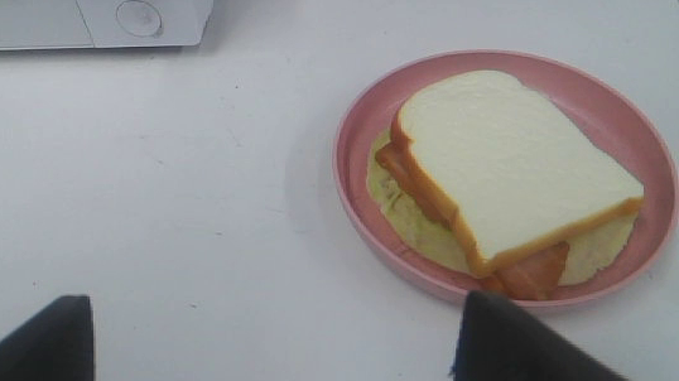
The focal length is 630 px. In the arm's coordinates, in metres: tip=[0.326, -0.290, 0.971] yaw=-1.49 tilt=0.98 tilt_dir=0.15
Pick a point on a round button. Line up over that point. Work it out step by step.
Round button: pixel (139, 17)
Where the gripper would land: below the picture
Offset right in the picture ≈ -0.123 m
Offset up in the picture ≈ 0.356 m
Picture right, in the arm's axes = (cos(yaw), sin(yaw)) = (cos(-1.49), sin(-1.49)) = (0.081, -0.997)
Picture up, in the arm's axes = (-sin(yaw), cos(yaw)) = (0.997, 0.081)
Move = offset right × picture right + offset up × picture up = -0.123 × (0.081, -0.997) + 0.356 × (0.997, 0.081) = (0.345, 0.151) m
Target = tip + move = (0.326, -0.290) + (0.345, 0.151) = (0.671, -0.139) m
Length of the move = √(0.345² + 0.151²) = 0.377 m
Lined up before moving (within 0.02 m)? 0.377 ≥ 0.02, so no
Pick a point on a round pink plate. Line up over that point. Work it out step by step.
Round pink plate: pixel (598, 110)
Where the gripper would land: below the picture
Offset right in the picture ≈ 0.209 m
Offset up in the picture ≈ 0.246 m
Picture right, in the arm's axes = (cos(yaw), sin(yaw)) = (cos(-1.49), sin(-1.49)) = (0.081, -0.997)
Picture up, in the arm's axes = (-sin(yaw), cos(yaw)) = (0.997, 0.081)
Move = offset right × picture right + offset up × picture up = 0.209 × (0.081, -0.997) + 0.246 × (0.997, 0.081) = (0.262, -0.188) m
Target = tip + move = (0.326, -0.290) + (0.262, -0.188) = (0.588, -0.478) m
Length of the move = √(0.262² + (-0.188)²) = 0.322 m
Lined up before moving (within 0.02 m)? 0.322 ≥ 0.02, so no
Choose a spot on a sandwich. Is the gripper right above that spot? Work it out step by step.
Sandwich: pixel (486, 179)
Where the gripper would land: below the picture
Offset right in the picture ≈ 0.110 m
Offset up in the picture ≈ 0.168 m
Picture right, in the arm's axes = (cos(yaw), sin(yaw)) = (cos(-1.49), sin(-1.49)) = (0.081, -0.997)
Picture up, in the arm's axes = (-sin(yaw), cos(yaw)) = (0.997, 0.081)
Move = offset right × picture right + offset up × picture up = 0.110 × (0.081, -0.997) + 0.168 × (0.997, 0.081) = (0.176, -0.096) m
Target = tip + move = (0.326, -0.290) + (0.176, -0.096) = (0.502, -0.386) m
Length of the move = √(0.176² + (-0.096)²) = 0.200 m
Lined up (within 0.02 m)? 0.200 ≥ 0.02, so no
